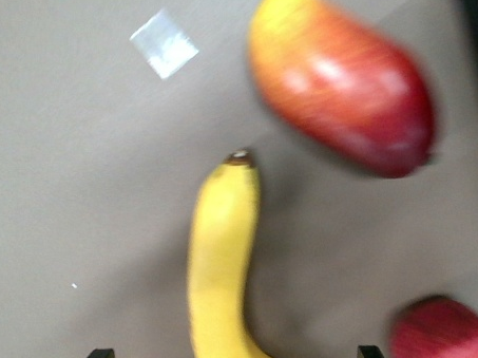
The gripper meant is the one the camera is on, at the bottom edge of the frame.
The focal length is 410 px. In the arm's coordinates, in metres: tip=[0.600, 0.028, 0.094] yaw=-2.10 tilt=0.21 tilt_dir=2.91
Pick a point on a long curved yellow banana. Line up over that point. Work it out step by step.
Long curved yellow banana: at (225, 293)
Spot straight below the gripper: (238, 275)
Offset right in the image ≈ -0.008 m
Offset up in the image ≈ -0.010 m
Image right, in the arm's axes = (cos(yaw), sin(yaw)) = (cos(-2.10), sin(-2.10)) = (-0.505, -0.863)
Image up, in the arm's axes = (-sin(yaw), cos(yaw)) = (0.863, -0.505)
Move = offset right × image right + offset up × image up = -0.008 × (-0.505, -0.863) + (-0.010) × (0.863, -0.505) = (-0.005, 0.012) m
Goal = tip + move = (0.600, 0.028) + (-0.005, 0.012) = (0.595, 0.040) m
Distance to move = √((-0.005)² + 0.012²) = 0.013 m
Lined up before moving (within 0.02 m)? 0.013 < 0.02, so yes
